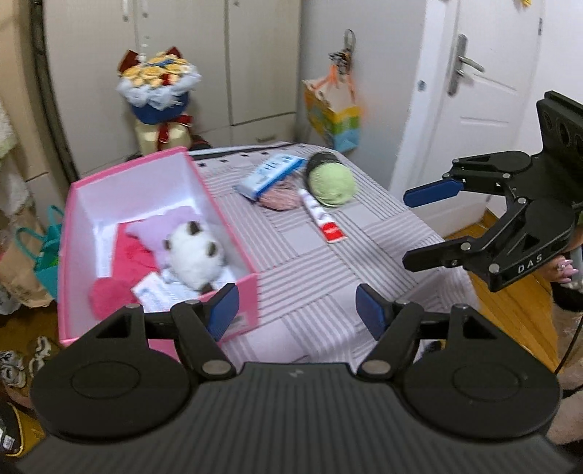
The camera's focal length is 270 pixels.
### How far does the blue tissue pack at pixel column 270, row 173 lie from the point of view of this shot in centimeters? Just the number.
48.9

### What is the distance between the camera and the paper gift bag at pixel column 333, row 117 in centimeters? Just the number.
85.1

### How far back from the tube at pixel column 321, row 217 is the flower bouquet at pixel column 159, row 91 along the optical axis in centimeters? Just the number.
17.3

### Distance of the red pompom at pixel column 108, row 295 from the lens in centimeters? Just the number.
27.2

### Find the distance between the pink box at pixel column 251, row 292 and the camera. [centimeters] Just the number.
25.5

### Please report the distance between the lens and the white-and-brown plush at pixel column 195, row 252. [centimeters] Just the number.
31.5

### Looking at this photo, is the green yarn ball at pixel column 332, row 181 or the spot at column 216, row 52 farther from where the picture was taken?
spot at column 216, row 52

